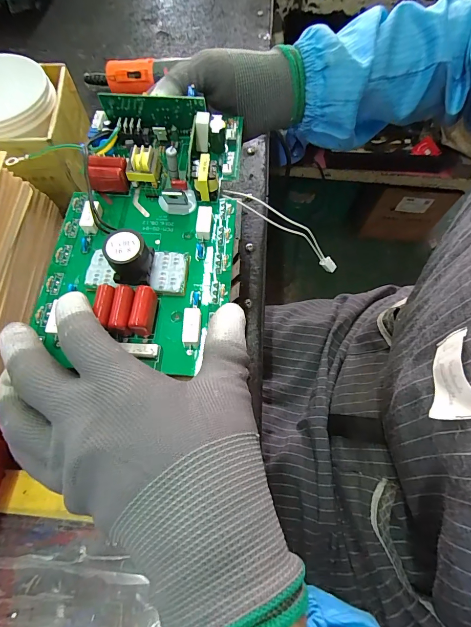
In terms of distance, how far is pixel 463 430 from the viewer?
177 millimetres

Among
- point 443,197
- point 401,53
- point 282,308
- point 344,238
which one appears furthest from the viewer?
point 344,238

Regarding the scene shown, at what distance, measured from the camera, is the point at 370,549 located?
314mm

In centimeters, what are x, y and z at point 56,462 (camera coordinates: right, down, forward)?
(-8.4, 7.0, 15.2)

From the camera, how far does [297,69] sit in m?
0.283

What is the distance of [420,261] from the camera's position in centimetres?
128.5

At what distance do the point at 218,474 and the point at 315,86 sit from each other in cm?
32.5

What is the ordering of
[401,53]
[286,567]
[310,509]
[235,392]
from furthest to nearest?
1. [310,509]
2. [401,53]
3. [235,392]
4. [286,567]

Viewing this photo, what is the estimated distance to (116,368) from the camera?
5.95 inches

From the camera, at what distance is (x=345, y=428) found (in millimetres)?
346

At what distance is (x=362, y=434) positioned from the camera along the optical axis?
32.5 cm

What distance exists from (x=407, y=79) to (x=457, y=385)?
29.9cm

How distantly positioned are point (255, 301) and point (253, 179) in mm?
164

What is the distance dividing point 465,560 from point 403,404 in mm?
95

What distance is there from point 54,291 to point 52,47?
48.0 centimetres

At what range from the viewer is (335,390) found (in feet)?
1.322

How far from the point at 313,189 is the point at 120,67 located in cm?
89.9

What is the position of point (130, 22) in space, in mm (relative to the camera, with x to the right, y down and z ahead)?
(-167, -464, 515)

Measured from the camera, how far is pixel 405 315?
292mm

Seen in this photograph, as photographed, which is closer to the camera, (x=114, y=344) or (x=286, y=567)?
(x=286, y=567)

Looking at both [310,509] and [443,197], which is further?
[443,197]

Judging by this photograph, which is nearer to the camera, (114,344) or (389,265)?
(114,344)

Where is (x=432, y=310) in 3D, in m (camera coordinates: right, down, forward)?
(0.140, -0.002, 0.230)
